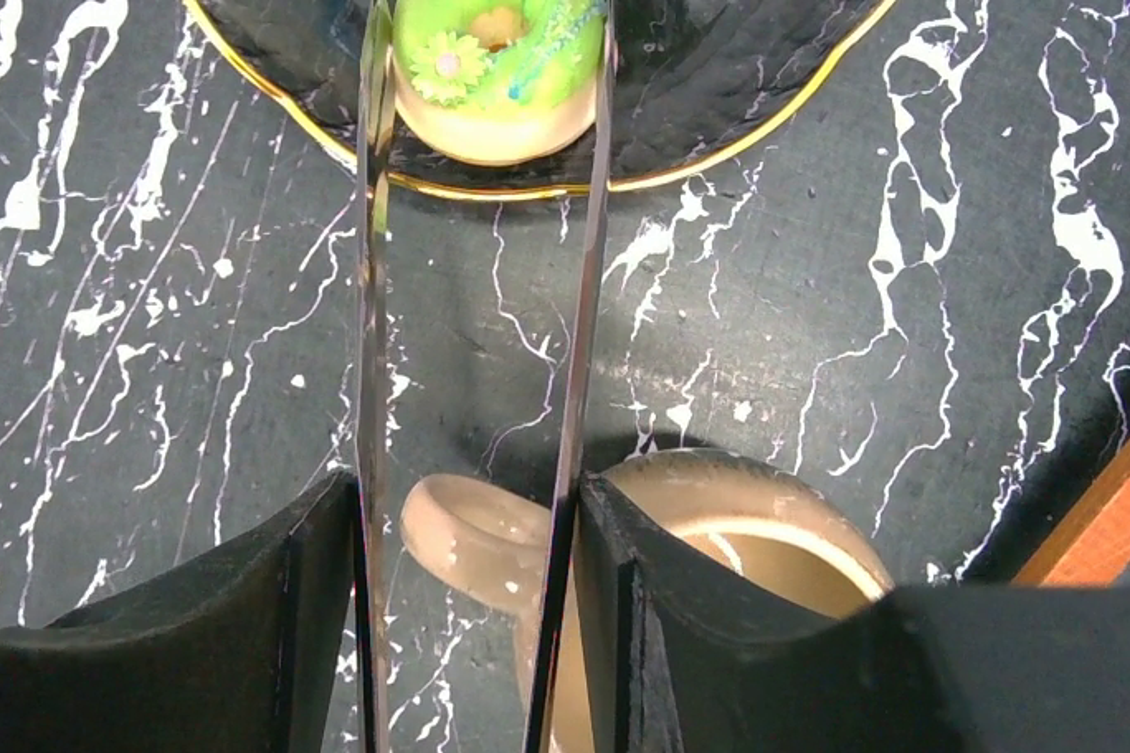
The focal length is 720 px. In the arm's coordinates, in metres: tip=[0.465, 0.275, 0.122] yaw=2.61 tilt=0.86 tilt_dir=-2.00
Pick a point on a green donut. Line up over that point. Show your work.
Green donut: pixel (466, 78)
Where the gripper would land: (509, 448)
Offset right in the picture ≈ -0.006 m
Offset up in the picture ≈ 0.104 m
Picture right, in the arm's axes = (cos(yaw), sin(yaw)) = (cos(2.61), sin(2.61)) = (-0.862, 0.507)
Picture up, in the arm's axes = (-sin(yaw), cos(yaw)) = (-0.507, -0.862)
Move = offset right * picture right + offset up * picture up = -0.006 * (-0.862, 0.507) + 0.104 * (-0.507, -0.862) = (-0.048, -0.093) m
Target = tip + move = (0.465, 0.275) + (-0.048, -0.093) = (0.417, 0.182) m
Distance to move = sqrt((-0.048)^2 + (-0.093)^2) = 0.105 m
Lined up already (within 0.02 m)? 0.105 >= 0.02, so no
